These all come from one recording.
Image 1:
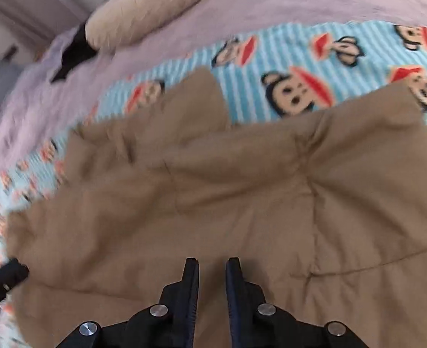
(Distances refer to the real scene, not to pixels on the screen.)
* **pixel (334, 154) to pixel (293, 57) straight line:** 0.175 metres
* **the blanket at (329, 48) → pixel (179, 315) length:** 0.313 metres
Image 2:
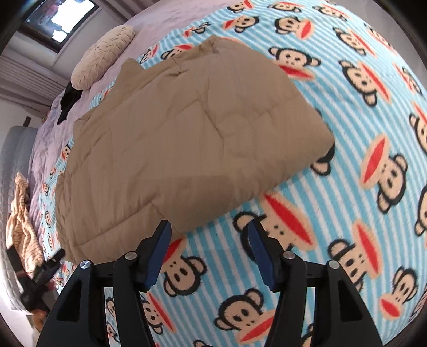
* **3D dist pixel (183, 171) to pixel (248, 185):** 0.060 metres
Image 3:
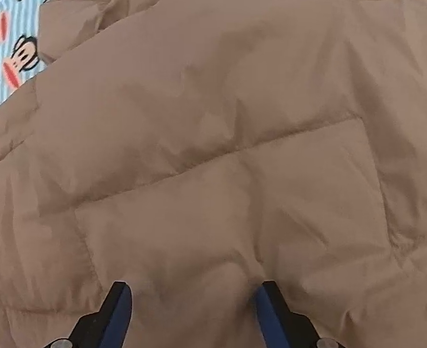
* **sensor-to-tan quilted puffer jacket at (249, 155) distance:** 0.129 metres
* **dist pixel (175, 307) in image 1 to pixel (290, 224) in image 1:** 0.090 metres
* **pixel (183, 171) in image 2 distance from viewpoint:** 0.151 metres
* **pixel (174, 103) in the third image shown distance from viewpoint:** 0.132 metres
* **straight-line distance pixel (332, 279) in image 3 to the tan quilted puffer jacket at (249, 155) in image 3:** 0.064 metres
